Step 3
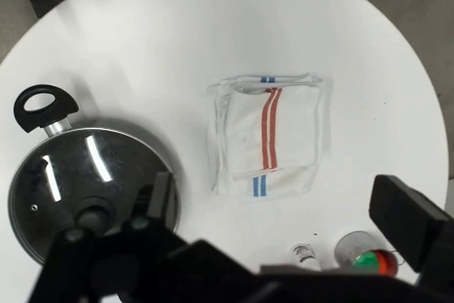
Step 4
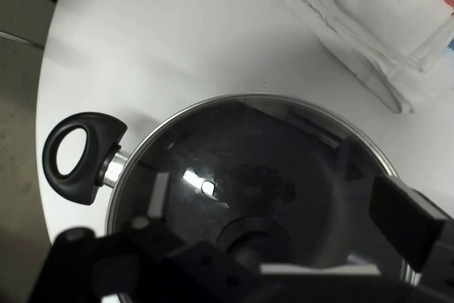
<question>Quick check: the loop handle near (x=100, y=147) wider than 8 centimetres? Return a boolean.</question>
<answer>false</answer>
